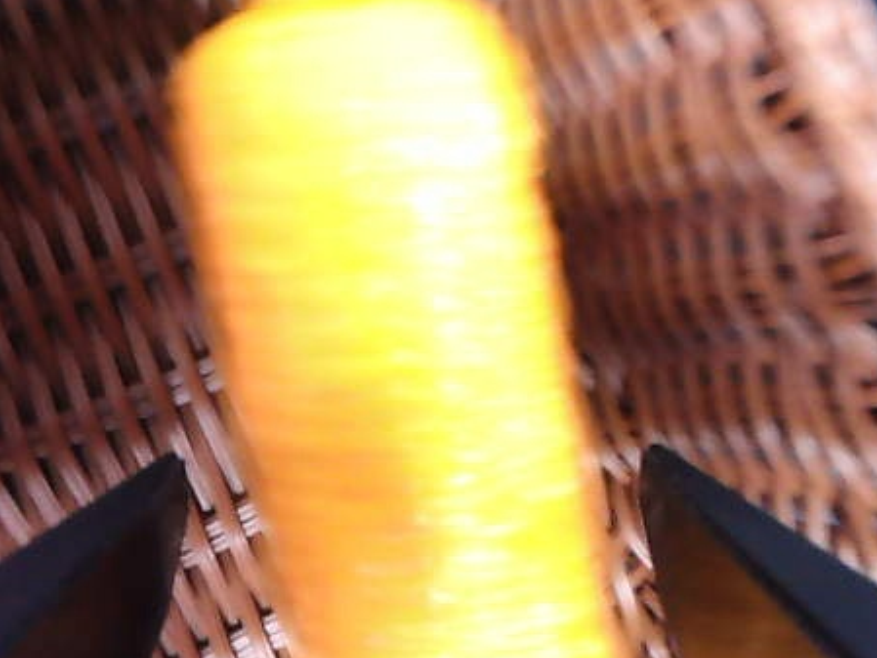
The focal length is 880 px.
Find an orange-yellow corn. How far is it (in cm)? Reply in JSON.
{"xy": [356, 118], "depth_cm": 9.9}
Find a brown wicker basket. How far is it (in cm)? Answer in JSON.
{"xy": [782, 313], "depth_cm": 12.2}
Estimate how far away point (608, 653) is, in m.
0.117
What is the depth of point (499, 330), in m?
0.105
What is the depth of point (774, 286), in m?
0.122
